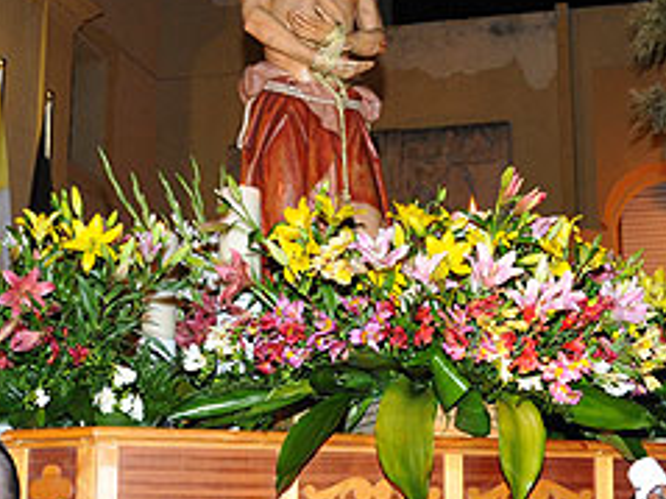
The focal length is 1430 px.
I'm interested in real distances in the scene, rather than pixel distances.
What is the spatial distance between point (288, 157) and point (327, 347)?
59.7 inches

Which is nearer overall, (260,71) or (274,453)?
(274,453)

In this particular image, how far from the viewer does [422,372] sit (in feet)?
12.1

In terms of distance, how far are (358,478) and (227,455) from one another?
351 millimetres

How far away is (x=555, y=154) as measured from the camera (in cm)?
1793

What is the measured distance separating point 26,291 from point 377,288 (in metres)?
0.90

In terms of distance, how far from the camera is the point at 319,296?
12.3 ft

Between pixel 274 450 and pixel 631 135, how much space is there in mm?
15062

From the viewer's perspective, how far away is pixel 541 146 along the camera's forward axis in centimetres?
1809

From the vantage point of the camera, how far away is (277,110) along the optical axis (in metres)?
5.16

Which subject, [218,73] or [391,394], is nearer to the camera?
[391,394]

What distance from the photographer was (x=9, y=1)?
13.7 meters

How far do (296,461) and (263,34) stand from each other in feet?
7.65

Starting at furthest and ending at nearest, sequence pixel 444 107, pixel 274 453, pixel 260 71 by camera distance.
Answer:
1. pixel 444 107
2. pixel 260 71
3. pixel 274 453

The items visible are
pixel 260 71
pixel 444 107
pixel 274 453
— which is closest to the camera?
pixel 274 453

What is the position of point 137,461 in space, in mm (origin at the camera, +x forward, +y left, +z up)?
(3336, 451, -492)

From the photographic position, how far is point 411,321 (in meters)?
3.68

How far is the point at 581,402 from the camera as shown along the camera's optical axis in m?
3.78

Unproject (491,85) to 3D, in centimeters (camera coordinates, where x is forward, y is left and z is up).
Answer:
(1839, -204, 210)

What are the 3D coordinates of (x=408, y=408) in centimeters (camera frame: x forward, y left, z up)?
(357, -19, -40)

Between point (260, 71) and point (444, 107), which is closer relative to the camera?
point (260, 71)

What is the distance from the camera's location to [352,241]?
12.3 ft

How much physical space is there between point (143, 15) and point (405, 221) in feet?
50.4
